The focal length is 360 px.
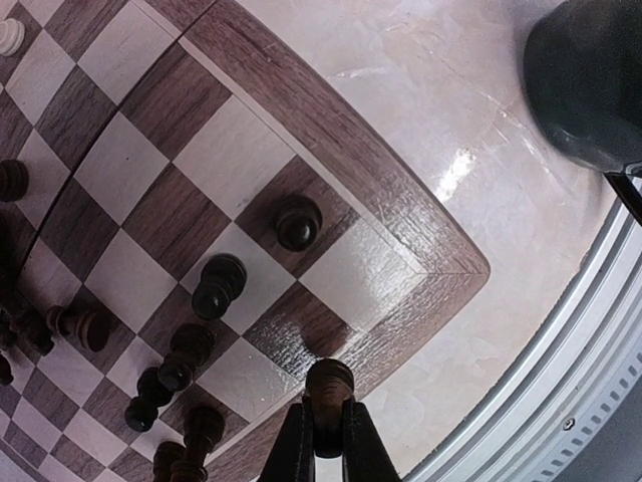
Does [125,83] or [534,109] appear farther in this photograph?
[534,109]

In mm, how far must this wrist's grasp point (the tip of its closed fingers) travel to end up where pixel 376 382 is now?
44

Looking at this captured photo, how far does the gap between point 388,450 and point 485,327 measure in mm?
87

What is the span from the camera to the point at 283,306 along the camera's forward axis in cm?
12.3

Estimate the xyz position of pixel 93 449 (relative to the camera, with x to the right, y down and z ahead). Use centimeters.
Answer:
(-11.9, 10.8, 13.6)

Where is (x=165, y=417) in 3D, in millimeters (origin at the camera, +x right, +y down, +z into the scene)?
(-69, 77, 132)

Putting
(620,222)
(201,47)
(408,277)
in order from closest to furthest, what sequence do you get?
(201,47) < (408,277) < (620,222)

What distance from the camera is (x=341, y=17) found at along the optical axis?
0.412ft

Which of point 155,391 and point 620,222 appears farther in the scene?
point 620,222

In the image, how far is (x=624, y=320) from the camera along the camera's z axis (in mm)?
165

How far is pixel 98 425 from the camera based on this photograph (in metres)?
0.132

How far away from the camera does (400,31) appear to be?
128mm

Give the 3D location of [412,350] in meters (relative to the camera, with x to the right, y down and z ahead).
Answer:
(0.035, 0.043, 0.131)

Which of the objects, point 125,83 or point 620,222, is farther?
point 620,222

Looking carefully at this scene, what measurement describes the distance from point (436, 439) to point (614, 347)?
0.132 m

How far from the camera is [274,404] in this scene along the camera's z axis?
0.436 ft

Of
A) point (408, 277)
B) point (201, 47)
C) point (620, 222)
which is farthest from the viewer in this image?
point (620, 222)

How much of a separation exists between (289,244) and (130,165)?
0.216 ft

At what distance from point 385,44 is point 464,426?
198mm

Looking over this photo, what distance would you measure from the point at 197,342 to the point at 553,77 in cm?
17.0

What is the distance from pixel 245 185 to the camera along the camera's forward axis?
11.3cm

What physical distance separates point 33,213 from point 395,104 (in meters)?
0.154

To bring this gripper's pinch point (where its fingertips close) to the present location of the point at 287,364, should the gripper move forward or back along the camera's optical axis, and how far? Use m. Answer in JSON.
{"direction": "forward", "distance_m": 0.035}

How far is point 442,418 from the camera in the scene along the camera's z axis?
0.170 metres

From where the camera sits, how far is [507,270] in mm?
153

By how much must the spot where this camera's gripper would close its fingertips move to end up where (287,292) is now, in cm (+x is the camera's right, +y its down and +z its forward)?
(-1.3, -3.3, 2.8)

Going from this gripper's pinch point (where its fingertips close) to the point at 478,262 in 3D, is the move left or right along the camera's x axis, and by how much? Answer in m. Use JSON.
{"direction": "right", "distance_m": 0.058}
